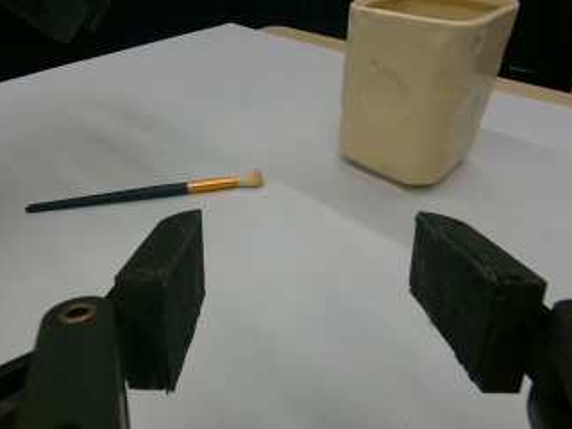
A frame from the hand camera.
Q: depth of the spot at pixel x=474, y=299
A) 3 inches B) 6 inches
A: A)
Q: Check: the spot at pixel x=95, y=277 nearer than 17 inches to camera?
A) No B) Yes
A: B)
Q: So which is further, the spot at pixel x=129, y=181 or the spot at pixel x=553, y=118?
A) the spot at pixel x=129, y=181 B) the spot at pixel x=553, y=118
A: B)
Q: What is the true 3D distance from the spot at pixel x=538, y=31 to the spot at pixel x=170, y=372?
A) 190 inches B) 81 inches C) 124 inches
A: B)
Q: What's the depth of the spot at pixel x=454, y=92 in this frame?
A) 9 inches B) 3 inches C) 5 inches
A: A)
